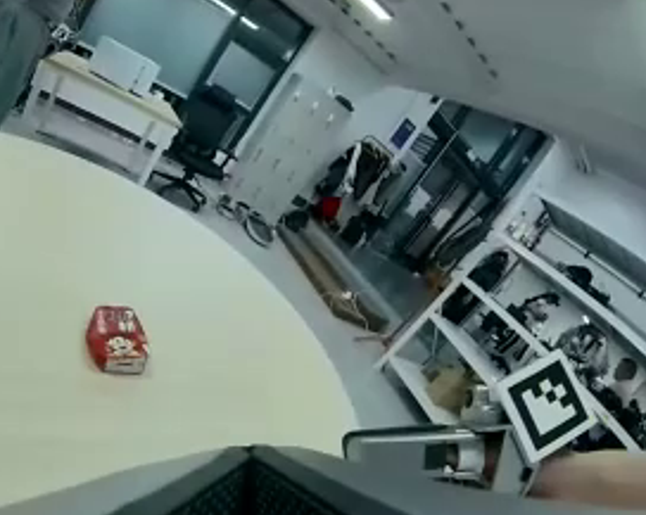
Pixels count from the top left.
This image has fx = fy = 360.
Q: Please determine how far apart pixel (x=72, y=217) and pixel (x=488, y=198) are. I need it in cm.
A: Approx. 748.4 cm.
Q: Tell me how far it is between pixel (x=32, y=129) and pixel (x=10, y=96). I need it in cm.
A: Approx. 163.6 cm.
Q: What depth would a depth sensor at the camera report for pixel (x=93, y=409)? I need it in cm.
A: Approx. 27.4 cm.
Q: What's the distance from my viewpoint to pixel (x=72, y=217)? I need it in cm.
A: Approx. 50.8 cm.
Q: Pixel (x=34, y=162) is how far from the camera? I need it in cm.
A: Approx. 55.8 cm.
